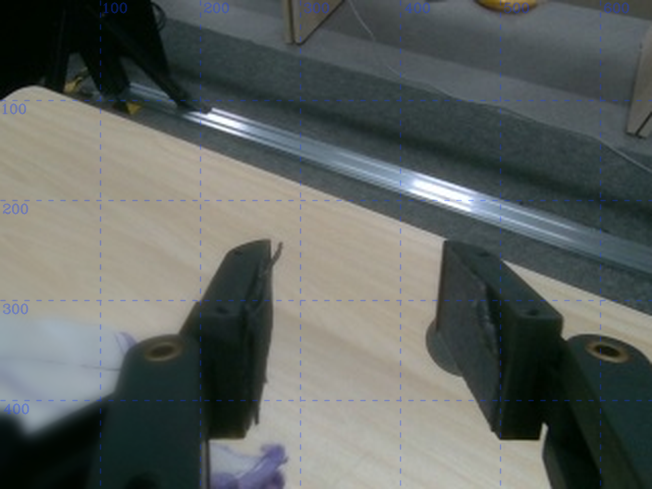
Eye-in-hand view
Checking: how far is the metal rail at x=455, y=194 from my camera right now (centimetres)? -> 119.6 centimeters.
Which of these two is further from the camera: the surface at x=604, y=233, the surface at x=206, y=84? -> The surface at x=206, y=84.
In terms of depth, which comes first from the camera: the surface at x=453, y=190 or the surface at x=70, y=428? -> The surface at x=70, y=428.
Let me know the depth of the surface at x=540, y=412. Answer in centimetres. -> 7.4 centimeters.
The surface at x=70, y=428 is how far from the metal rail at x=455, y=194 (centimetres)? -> 121.0 centimeters.
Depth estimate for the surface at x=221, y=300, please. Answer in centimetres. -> 7.2 centimeters.
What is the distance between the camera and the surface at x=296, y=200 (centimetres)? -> 40.2 centimeters.
